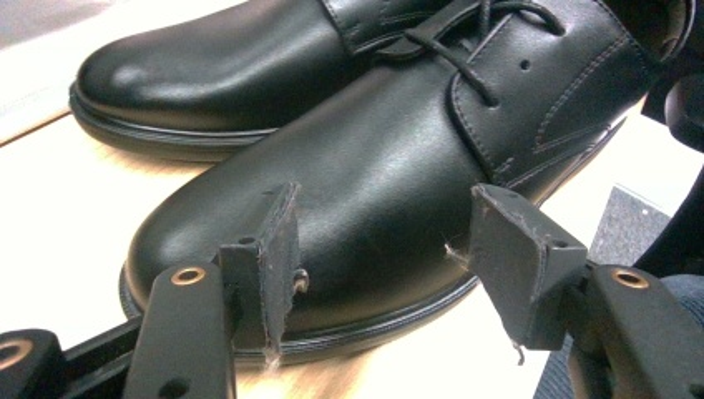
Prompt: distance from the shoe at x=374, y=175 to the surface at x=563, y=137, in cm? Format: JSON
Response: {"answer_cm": 8}

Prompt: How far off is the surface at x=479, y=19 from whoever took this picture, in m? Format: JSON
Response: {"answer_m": 0.13}

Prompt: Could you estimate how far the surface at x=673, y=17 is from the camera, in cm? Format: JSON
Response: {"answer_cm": 17}

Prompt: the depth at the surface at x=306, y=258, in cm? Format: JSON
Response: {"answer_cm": 11}

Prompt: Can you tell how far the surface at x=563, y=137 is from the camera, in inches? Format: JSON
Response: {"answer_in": 6}

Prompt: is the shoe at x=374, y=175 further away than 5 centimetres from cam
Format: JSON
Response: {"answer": true}

